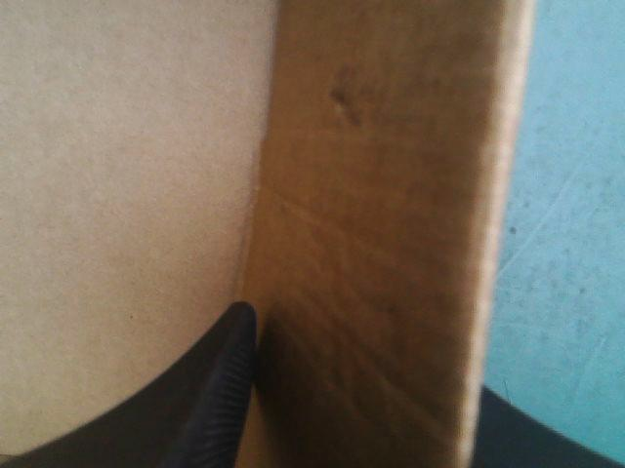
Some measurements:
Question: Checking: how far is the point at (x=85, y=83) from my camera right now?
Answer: That's 14.7 cm.

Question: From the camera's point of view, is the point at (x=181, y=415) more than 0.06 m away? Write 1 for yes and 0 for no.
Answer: 1

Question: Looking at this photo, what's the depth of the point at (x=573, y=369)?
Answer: I'd estimate 16.1 cm.

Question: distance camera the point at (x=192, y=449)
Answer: Depth: 6.5 cm.

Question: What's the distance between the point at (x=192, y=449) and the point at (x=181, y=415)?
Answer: Approximately 0.8 cm.

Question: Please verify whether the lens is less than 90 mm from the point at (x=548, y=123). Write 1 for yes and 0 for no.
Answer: 0

